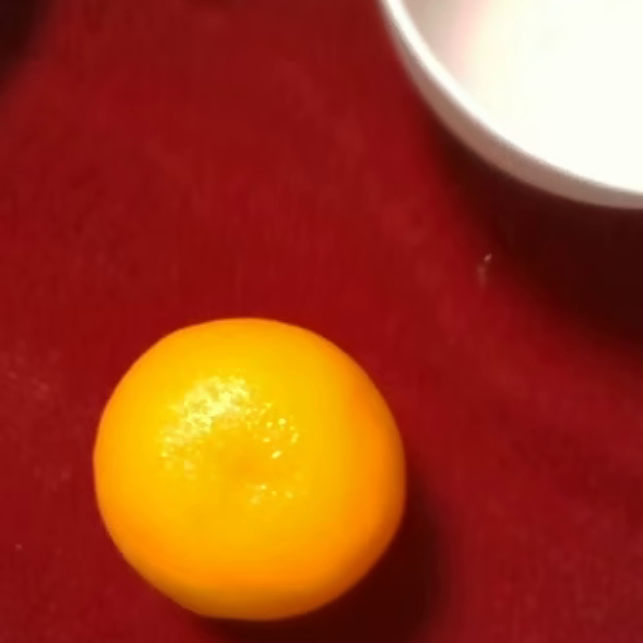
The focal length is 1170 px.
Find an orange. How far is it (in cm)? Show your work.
Position in the image: (250, 467)
Endpoints: (95, 470), (405, 470)
Apparent size = 405 − 95 = 310 px
Actual size ≈ 7.4 cm
Distance from the camera = focal length × actual size ÷ apparent size = 1170 × 7.4 ÷ 310 = 27.9 cm
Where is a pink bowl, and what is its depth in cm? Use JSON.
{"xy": [611, 73], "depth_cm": 34.3}
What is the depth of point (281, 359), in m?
0.269
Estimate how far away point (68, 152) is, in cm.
34.3
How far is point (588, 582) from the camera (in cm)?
32.6
